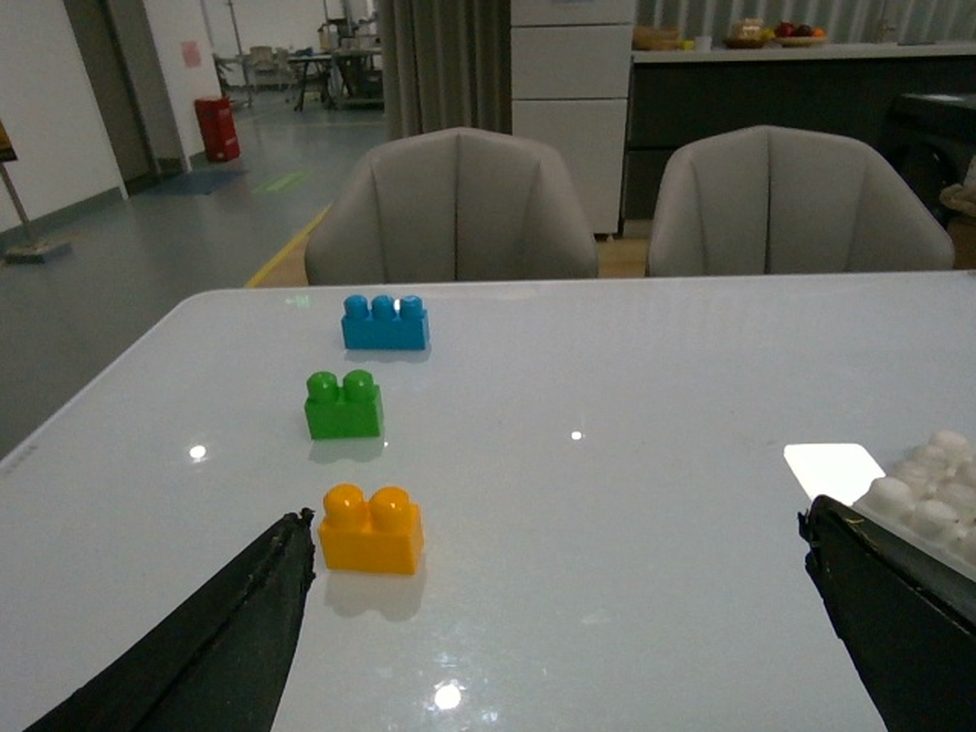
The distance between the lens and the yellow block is 398mm.
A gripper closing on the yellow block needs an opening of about 69mm.
